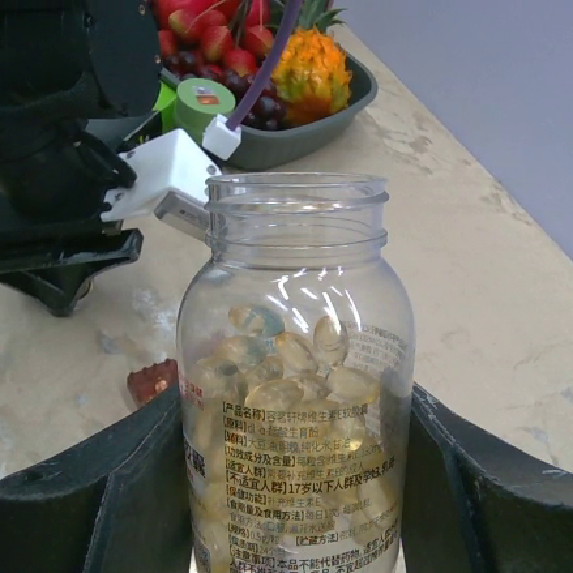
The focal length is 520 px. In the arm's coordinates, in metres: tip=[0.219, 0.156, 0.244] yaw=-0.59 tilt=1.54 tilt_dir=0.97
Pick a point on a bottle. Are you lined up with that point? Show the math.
Bottle: pixel (293, 300)
Where the gripper would land if lowered vertically: (192, 563)
Error right in the picture ≈ -0.019 m, ignoring height (the point only appears right of the landing spot because of the viewpoint)
Error up in the picture ≈ -0.021 m, ignoring height (the point only appears above the landing spot because of the viewpoint)
Picture right, in the arm's axes = (cos(yaw), sin(yaw)) = (cos(-0.59), sin(-0.59)) = (0.831, -0.556)
Picture up, in the arm's axes = (-sin(yaw), cos(yaw)) = (0.556, 0.831)
Move = error right * picture right + error up * picture up = -0.019 * (0.831, -0.556) + (-0.021) * (0.556, 0.831) = (-0.027, -0.007) m
Target = tip + move = (0.219, 0.156) + (-0.027, -0.007) = (0.192, 0.149) m
Length of the move = sqrt((-0.027)^2 + (-0.007)^2) = 0.028 m
Lined up (within 0.02 m)? 0.028 >= 0.02, so no
